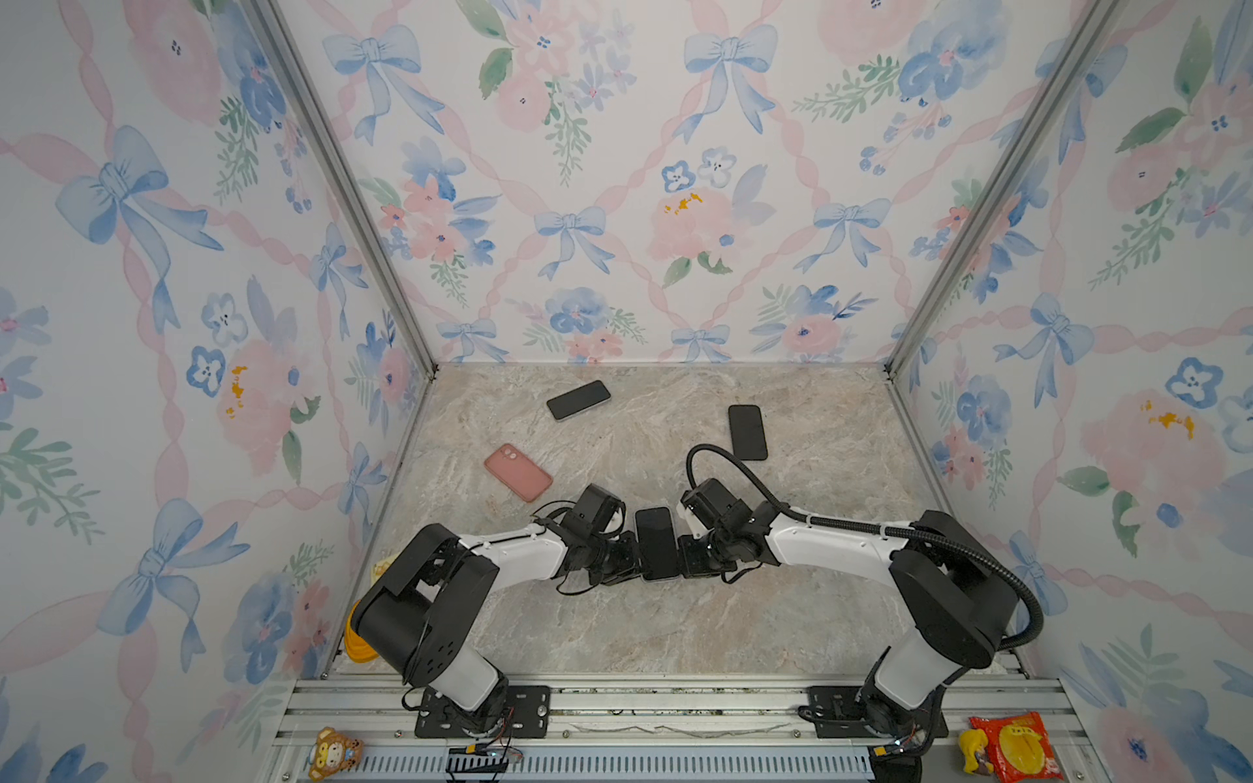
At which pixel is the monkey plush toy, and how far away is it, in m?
(331, 753), 0.694 m
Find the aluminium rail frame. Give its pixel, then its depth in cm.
(605, 729), 74.5 cm
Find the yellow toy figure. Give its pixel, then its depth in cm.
(974, 742), 70.7 cm
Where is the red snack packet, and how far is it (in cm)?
(1020, 749), 71.5 cm
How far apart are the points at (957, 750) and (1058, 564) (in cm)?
34.0
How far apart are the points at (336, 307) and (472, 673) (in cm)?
69.6
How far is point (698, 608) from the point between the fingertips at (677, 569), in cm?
7.6
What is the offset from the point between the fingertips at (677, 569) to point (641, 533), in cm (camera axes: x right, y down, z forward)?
-6.5, -5.2, 5.6
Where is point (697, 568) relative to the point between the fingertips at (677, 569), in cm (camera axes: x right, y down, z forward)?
2.4, -3.2, -9.8
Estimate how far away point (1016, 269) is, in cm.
88.5
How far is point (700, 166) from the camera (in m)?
0.899
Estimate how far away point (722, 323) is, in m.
1.180
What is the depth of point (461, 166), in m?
0.892
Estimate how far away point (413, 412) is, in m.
1.203
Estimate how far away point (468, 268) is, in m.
1.059
